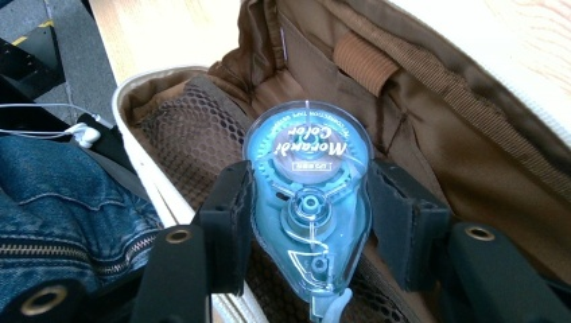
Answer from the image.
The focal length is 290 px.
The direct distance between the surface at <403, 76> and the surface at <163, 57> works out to 20.6cm.
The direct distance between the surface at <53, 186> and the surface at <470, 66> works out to 26.6cm.
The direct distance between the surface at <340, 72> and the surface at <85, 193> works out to 22.5cm.
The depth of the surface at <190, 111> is 14.5cm.
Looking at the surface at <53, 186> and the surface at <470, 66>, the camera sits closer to the surface at <470, 66>.
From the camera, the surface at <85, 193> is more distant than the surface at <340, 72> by 10.4cm.
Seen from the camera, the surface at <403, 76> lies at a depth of 10.1cm.
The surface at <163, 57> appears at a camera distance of 24.0cm.
